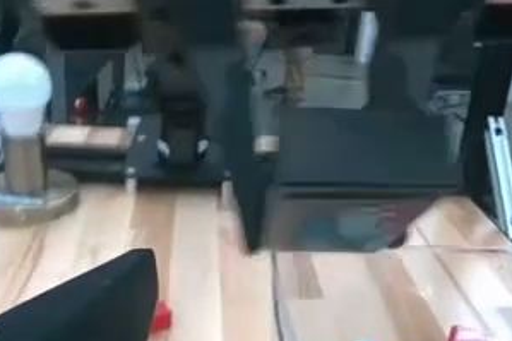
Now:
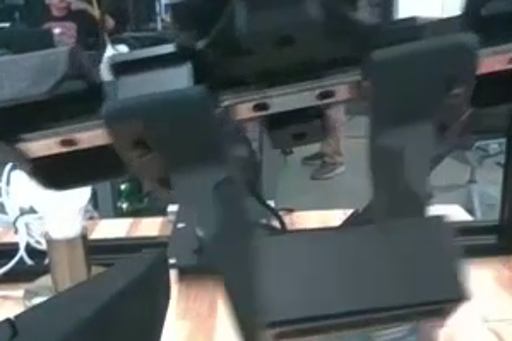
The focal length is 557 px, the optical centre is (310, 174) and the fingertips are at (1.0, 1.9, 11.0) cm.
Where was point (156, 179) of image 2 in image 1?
[168, 54]
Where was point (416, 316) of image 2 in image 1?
[404, 196]
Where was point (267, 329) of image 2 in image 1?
[279, 188]
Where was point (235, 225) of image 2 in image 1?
[241, 106]
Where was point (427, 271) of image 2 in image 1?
[422, 159]
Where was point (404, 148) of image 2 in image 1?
[410, 61]
